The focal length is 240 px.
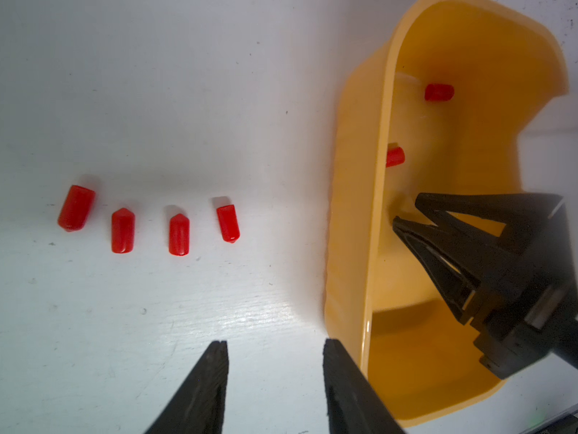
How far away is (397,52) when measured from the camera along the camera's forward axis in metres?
0.12

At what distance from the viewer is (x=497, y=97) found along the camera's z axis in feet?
0.66

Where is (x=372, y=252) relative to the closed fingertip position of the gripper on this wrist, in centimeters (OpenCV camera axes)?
(5.0, -3.1, 4.0)

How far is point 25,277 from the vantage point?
129 mm

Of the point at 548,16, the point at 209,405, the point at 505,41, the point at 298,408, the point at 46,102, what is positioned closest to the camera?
the point at 209,405

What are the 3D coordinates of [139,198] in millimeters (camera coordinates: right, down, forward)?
(-92, -11, 144)

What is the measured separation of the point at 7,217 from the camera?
0.402 ft

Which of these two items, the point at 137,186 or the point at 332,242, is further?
the point at 332,242

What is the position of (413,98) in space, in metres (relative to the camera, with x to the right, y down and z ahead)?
(0.103, -0.093, 0.207)

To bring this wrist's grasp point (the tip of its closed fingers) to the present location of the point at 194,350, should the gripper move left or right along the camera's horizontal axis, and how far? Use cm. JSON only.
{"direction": "left", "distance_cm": 6.2}

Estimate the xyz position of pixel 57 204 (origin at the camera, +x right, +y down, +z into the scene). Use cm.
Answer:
(-13.0, -0.6, 13.0)

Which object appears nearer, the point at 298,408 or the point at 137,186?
the point at 137,186

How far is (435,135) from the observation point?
8.71 inches

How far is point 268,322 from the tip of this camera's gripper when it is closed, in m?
0.10

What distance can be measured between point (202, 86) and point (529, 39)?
0.683 ft

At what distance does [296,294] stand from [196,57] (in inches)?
6.65

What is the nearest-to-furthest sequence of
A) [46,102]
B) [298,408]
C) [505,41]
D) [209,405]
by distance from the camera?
[209,405] → [46,102] → [505,41] → [298,408]

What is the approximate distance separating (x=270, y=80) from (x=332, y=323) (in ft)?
0.55

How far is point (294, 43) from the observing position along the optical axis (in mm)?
167

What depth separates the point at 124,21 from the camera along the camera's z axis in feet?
0.43

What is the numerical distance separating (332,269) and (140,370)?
147mm

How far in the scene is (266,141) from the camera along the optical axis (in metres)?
0.17

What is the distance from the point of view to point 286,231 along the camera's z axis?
0.601 ft

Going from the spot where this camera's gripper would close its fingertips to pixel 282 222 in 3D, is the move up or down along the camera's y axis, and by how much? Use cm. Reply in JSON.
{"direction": "up", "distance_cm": 4.6}

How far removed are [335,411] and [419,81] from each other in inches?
8.97
